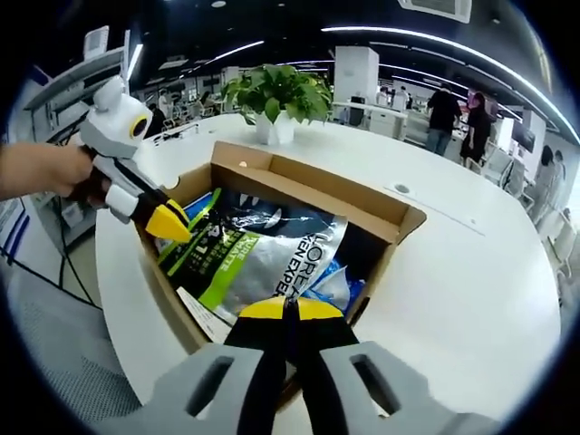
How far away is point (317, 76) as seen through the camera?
1.704 feet

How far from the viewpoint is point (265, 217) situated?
0.174 m

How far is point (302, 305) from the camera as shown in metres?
0.096

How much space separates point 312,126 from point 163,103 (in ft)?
19.099

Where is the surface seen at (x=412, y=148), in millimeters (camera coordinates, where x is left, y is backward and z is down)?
(-585, -737, -316)

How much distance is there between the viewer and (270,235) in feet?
0.514

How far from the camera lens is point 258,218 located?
0.175 m

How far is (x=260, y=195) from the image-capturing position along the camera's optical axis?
0.785 feet

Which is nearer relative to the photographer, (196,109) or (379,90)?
(379,90)

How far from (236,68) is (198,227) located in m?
7.229

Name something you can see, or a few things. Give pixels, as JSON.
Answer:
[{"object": "white table", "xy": [471, 299]}]

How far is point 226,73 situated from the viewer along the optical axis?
4.959m

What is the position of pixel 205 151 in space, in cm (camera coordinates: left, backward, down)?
(31.6, -63.4, -23.3)

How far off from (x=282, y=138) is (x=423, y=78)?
21.647 feet

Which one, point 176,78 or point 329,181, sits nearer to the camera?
point 329,181

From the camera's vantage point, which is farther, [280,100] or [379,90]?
[379,90]

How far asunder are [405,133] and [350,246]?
312.4cm

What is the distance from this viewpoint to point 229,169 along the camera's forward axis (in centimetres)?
26.5
